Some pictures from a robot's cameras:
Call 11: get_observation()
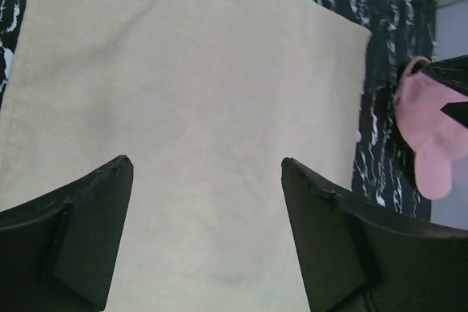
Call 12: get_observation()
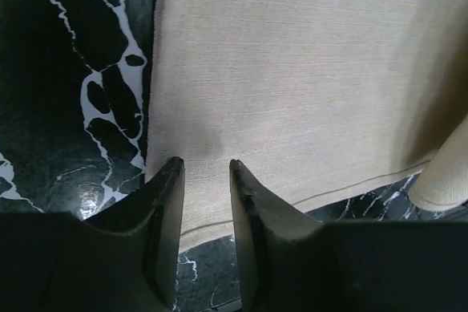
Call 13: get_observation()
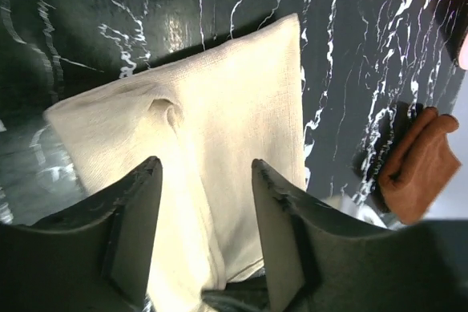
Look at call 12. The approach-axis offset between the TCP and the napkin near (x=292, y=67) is 0.043 m.
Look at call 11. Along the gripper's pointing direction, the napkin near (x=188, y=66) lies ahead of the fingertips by 0.210 m.
